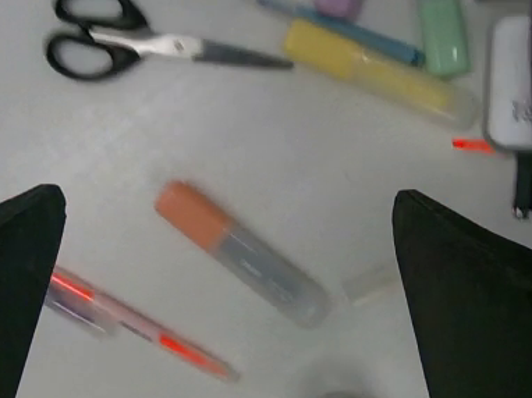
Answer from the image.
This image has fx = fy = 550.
(1) In a selfie-style mirrored version of this photo, is the yellow marker at <362, 66> on the left side?
Solution: Yes
(2) If the yellow marker at <362, 66> got shoved toward the green marker at <444, 24>, would it move to the right from the camera's view?
Solution: Yes
(3) If the image were flipped top-to-bottom, would the green marker at <444, 24> lie to the right or left of the orange-capped marker at <224, 240>?
Solution: Right
